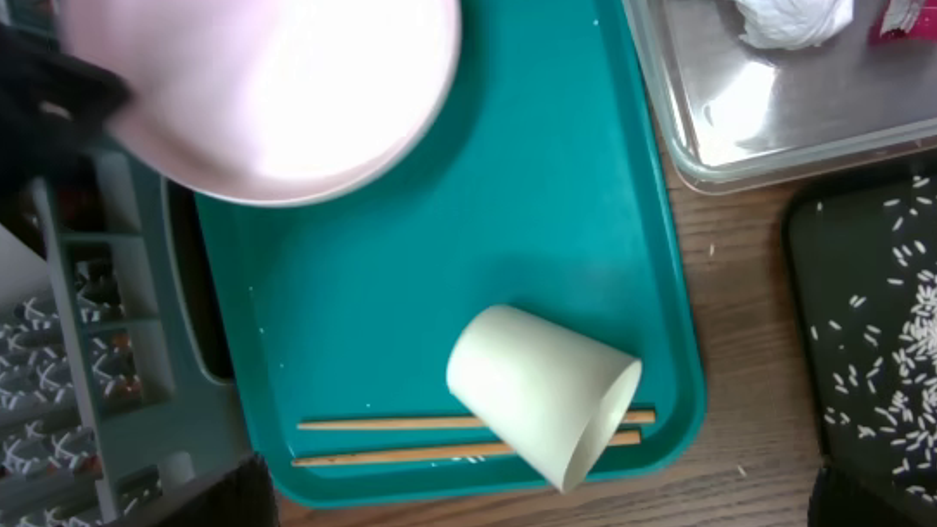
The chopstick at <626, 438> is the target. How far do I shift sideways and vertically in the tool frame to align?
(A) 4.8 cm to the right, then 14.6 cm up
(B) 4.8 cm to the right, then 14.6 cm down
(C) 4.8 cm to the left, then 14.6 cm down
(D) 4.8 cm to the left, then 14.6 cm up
B

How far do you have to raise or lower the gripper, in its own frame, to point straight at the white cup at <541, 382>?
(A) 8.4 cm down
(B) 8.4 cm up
A

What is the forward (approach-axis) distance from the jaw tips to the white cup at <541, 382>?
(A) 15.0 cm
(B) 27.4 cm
A

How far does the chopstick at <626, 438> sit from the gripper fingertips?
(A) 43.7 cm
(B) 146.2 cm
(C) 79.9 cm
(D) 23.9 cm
D

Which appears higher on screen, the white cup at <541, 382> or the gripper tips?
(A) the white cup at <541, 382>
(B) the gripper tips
A

